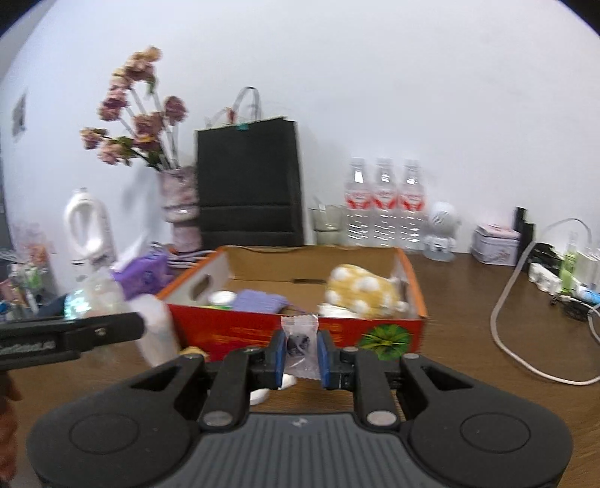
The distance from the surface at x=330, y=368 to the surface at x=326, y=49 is 714 millimeters.
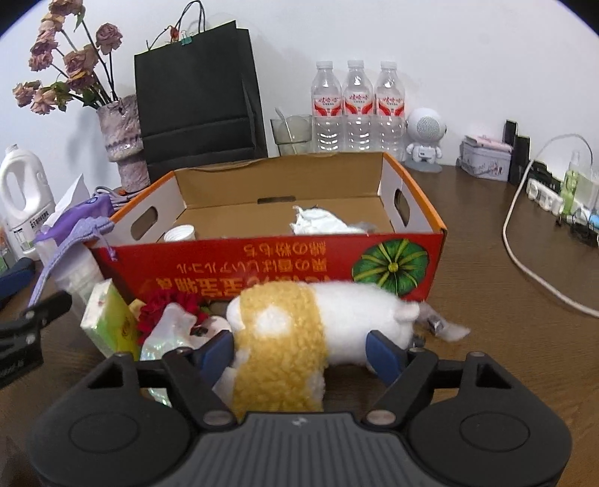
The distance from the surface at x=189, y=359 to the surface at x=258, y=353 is 47 millimeters.
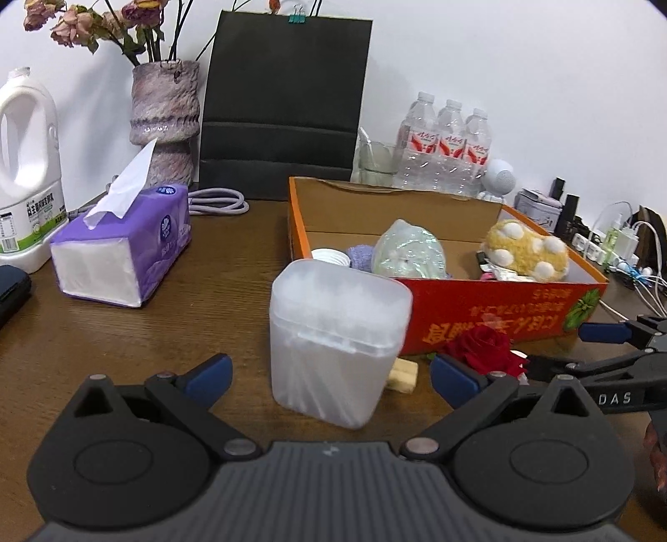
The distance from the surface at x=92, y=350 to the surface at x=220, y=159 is 361 millimeters.
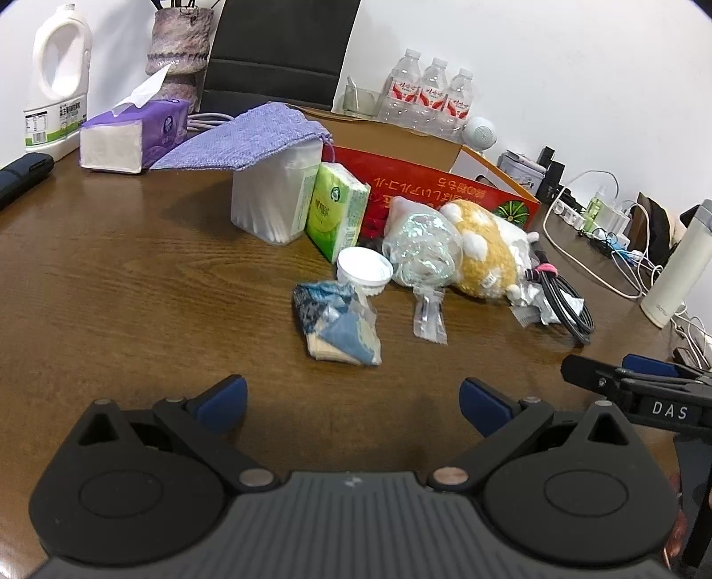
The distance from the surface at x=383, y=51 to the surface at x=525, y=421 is 736 millimeters.
